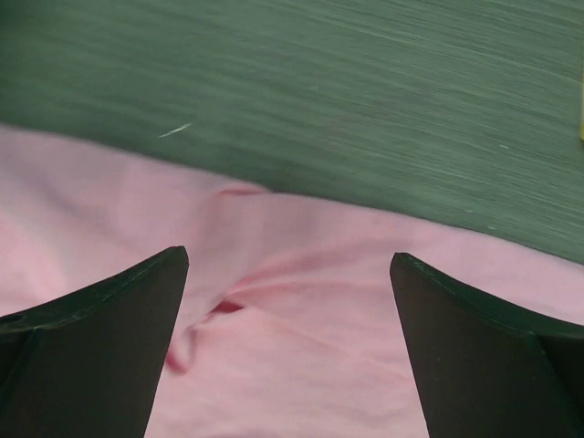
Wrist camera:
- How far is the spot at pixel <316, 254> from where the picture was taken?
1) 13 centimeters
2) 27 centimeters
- 2) 27 centimeters
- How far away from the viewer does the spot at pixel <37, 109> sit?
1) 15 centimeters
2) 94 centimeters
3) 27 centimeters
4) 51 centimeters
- 3) 27 centimeters
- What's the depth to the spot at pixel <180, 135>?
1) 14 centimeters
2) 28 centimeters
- 2) 28 centimeters
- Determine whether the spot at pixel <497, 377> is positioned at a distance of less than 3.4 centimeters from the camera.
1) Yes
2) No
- 2) No
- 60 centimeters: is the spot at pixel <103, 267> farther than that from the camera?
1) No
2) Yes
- 1) No
